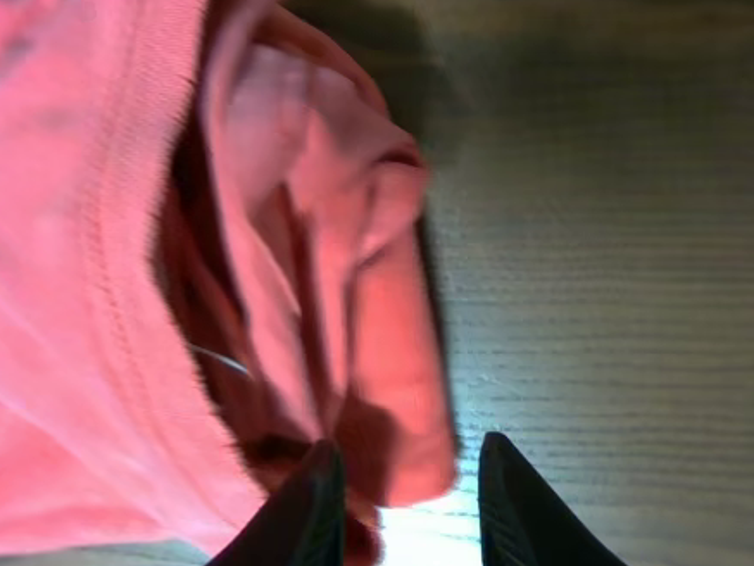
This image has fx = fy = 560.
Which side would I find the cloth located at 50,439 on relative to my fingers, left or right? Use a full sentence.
To bring the tool in line with the cloth located at 50,439, nudge it left.
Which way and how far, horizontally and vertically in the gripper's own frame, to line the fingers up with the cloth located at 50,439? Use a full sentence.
Aligning the claw with the cloth located at 50,439 in the gripper's frame takes 5.0 in to the left and 2.5 in down.
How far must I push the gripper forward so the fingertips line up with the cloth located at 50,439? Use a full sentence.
The forward distance from the fingertips along the gripper's axis to the cloth located at 50,439 is 3.3 in.
